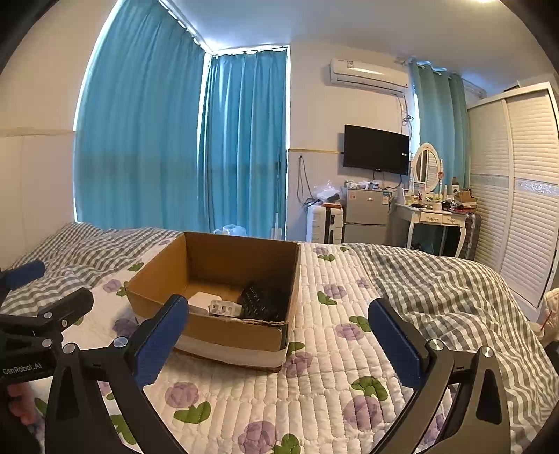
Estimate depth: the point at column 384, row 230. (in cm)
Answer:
Depth: 181.5 cm.
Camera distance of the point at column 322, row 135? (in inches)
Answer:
Somewhere near 79.9 in.
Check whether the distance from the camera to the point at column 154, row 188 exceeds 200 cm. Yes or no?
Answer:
no
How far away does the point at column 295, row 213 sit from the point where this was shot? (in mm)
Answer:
That's 2258 mm.
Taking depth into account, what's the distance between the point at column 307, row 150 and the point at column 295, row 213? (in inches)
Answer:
They're about 26.7 in apart.
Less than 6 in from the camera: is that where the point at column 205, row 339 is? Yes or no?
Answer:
no
